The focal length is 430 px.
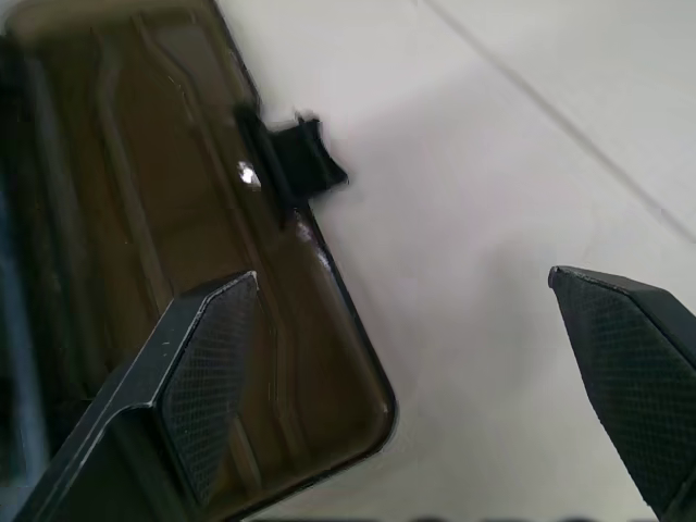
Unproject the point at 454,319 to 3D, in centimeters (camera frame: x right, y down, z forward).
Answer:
(3.9, 2.1, 15.0)

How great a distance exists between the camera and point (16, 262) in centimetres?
13.6

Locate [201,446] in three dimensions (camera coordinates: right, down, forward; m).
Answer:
(-0.023, 0.030, 0.068)

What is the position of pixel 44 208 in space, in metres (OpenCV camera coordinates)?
(-0.105, -0.018, 0.149)

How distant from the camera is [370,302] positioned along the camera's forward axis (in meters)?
0.151

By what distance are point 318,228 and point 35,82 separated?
12.8cm

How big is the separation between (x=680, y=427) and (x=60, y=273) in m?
0.164

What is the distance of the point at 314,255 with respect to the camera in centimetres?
15.5

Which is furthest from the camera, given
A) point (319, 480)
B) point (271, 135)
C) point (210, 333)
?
point (271, 135)

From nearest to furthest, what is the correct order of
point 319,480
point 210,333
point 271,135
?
point 210,333 → point 319,480 → point 271,135

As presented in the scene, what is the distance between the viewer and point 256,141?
0.170 metres

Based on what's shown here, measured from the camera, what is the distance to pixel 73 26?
0.592ft

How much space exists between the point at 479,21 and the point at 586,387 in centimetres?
20.3

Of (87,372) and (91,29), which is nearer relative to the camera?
(87,372)

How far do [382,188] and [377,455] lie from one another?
0.097m

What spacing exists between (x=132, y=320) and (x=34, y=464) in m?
0.046

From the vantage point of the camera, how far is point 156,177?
0.160m

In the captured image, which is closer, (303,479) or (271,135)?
(303,479)

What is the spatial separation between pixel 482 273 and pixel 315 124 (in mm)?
90

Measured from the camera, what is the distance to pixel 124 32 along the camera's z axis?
0.184 meters

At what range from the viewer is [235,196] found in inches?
6.34

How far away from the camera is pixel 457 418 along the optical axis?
0.133 meters

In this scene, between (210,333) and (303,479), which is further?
(303,479)
